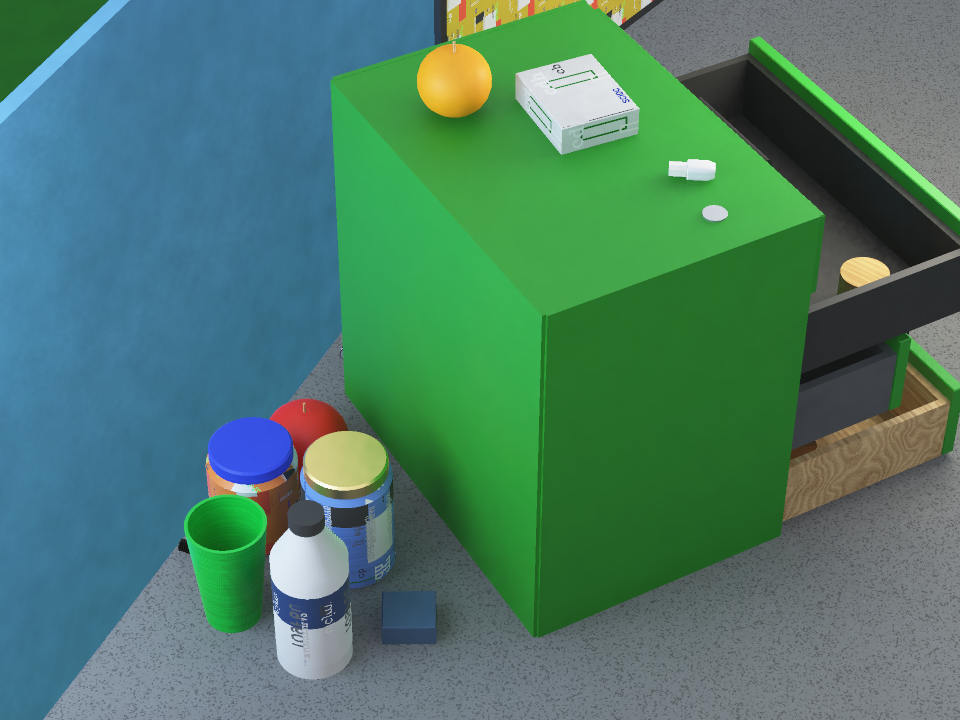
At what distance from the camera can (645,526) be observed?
79.44 inches

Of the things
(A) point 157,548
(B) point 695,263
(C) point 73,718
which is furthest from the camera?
(A) point 157,548

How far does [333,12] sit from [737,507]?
116.1 cm

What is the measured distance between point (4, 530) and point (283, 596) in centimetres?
72.6

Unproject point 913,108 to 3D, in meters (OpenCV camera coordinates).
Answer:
(0.485, -0.282, 2.632)

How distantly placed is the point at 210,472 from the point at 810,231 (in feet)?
1.87

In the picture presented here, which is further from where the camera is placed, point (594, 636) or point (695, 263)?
point (594, 636)

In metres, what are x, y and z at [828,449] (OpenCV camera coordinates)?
(0.313, 0.080, 2.109)

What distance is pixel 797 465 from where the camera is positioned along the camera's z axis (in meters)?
2.10

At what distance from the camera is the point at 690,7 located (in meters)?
2.79

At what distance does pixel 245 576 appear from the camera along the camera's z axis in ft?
6.53

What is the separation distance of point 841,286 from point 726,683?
0.36m

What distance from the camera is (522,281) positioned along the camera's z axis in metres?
1.83

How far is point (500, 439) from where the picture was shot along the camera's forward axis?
1.95 meters

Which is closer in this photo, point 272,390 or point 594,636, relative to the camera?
point 594,636

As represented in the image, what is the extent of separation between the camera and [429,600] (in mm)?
2038

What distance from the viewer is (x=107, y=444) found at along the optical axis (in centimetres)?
274.5
